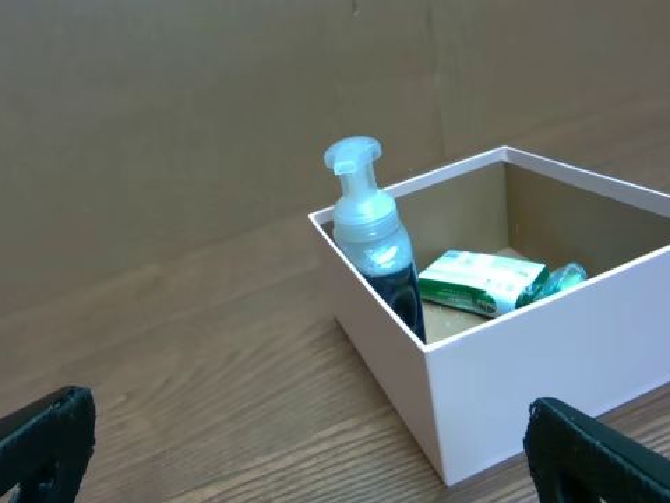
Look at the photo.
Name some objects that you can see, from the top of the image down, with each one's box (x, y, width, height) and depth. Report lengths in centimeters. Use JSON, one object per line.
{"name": "foam pump bottle", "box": [324, 136, 102, 206], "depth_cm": 28.0}
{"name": "green white packet", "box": [417, 250, 132, 67], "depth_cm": 34.5}

